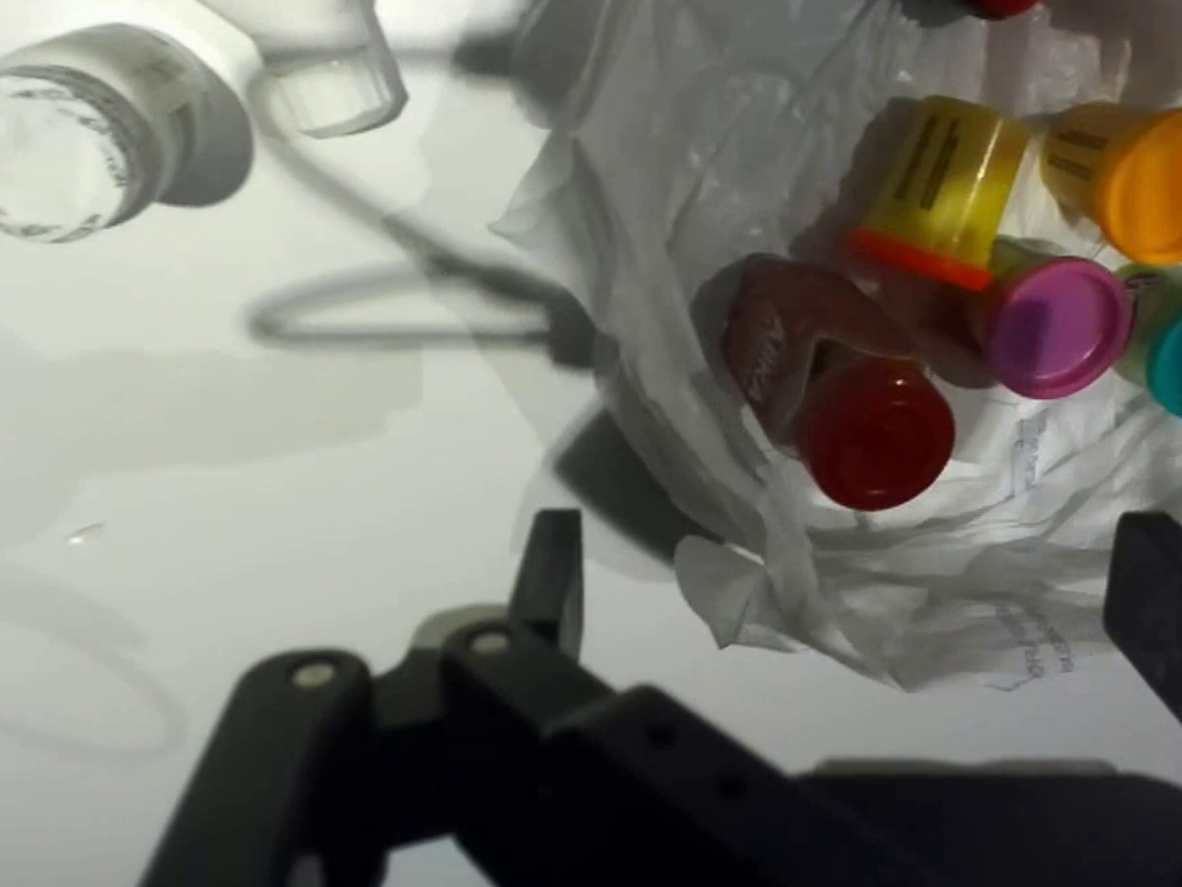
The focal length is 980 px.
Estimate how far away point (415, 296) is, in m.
0.353
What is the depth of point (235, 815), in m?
0.087
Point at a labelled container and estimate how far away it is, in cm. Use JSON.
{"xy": [1146, 170], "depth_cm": 32.2}
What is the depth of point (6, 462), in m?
0.354
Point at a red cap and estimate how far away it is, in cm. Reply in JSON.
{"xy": [877, 432], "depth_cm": 29.0}
